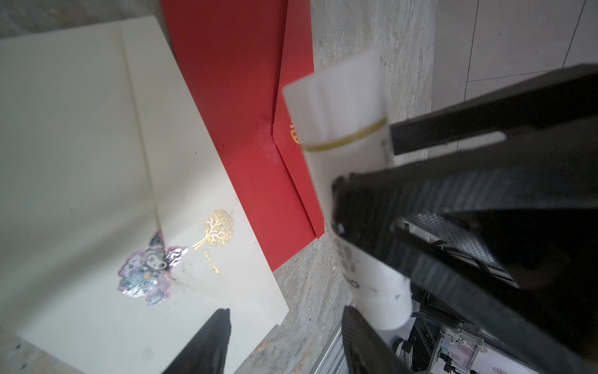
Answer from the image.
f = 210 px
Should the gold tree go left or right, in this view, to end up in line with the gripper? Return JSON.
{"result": "right"}
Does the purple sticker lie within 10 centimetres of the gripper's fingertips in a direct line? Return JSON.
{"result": true}
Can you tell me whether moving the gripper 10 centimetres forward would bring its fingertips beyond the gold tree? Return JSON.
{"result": true}
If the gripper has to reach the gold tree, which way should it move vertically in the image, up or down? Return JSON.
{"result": "up"}
